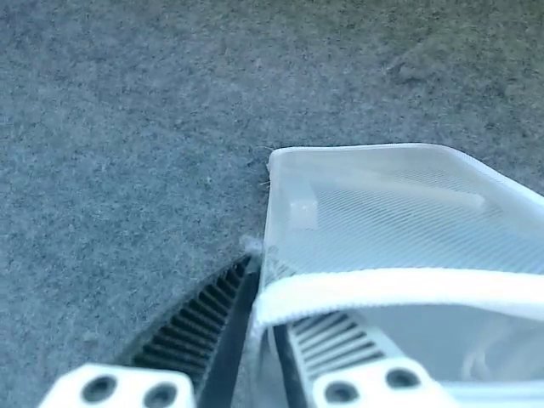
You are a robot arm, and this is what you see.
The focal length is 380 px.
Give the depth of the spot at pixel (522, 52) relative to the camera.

About 30 centimeters from the camera.

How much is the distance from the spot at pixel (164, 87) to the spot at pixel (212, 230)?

Estimated: 14 centimeters.

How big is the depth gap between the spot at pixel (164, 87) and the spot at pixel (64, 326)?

The gap is 5 centimeters.

